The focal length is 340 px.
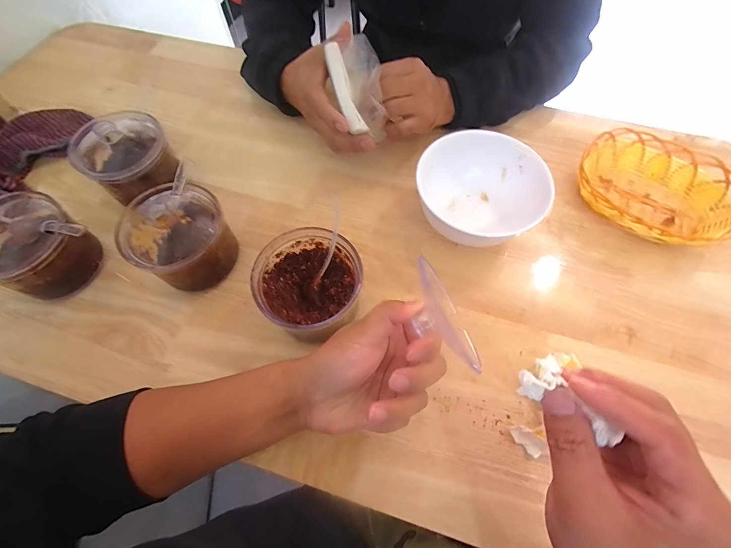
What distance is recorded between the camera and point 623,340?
36.7cm

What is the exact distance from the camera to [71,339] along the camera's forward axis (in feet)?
1.225

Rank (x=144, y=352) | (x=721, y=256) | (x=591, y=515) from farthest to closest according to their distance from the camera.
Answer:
1. (x=721, y=256)
2. (x=144, y=352)
3. (x=591, y=515)

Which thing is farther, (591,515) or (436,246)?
(436,246)

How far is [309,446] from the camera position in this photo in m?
0.325

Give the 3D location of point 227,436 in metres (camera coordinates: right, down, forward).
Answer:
(-0.111, 0.130, 0.269)

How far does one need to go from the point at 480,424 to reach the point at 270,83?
1.659ft

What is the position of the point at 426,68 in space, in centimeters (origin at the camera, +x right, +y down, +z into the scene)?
(7.3, -24.5, 40.0)

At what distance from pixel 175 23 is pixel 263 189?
841 mm

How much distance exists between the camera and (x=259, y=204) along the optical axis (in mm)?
448

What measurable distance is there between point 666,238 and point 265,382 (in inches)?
18.48

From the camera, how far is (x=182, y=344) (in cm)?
36.8

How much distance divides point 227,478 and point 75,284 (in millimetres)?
787

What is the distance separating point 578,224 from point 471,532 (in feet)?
1.230

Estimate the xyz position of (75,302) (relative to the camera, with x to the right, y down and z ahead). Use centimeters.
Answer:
(-33.5, 3.3, 38.7)

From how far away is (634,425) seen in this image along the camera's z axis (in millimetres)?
169

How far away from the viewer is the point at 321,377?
25.5 cm

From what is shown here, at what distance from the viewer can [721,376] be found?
352 mm

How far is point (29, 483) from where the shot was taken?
0.232m

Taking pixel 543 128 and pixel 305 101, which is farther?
pixel 543 128

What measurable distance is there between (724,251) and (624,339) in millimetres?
185

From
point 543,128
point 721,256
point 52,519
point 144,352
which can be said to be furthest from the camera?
point 543,128

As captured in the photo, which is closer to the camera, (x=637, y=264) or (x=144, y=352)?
(x=144, y=352)
